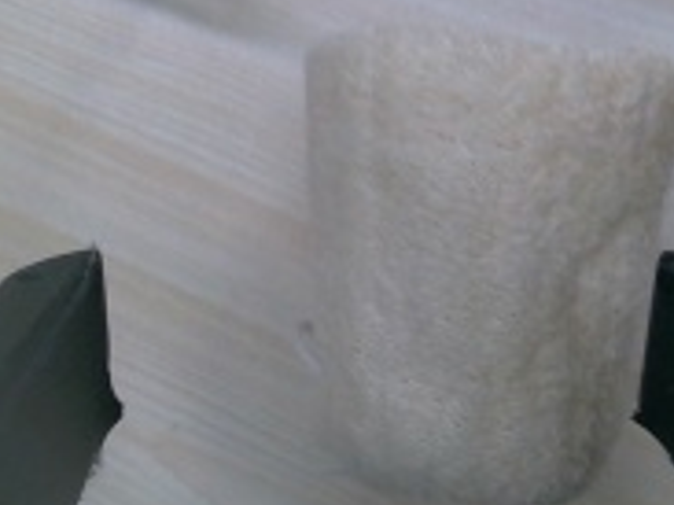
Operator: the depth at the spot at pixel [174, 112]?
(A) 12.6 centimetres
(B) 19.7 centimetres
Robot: (B) 19.7 centimetres
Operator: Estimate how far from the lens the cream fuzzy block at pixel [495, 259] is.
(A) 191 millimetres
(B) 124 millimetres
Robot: (B) 124 millimetres
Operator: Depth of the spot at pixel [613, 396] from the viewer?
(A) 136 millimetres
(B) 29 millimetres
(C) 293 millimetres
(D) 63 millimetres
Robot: (A) 136 millimetres
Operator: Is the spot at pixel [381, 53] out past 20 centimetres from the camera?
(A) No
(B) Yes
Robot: (A) No
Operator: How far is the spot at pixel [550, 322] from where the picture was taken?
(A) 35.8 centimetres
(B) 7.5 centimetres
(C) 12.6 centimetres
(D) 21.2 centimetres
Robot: (C) 12.6 centimetres
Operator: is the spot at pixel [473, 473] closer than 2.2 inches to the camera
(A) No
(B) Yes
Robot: (A) No
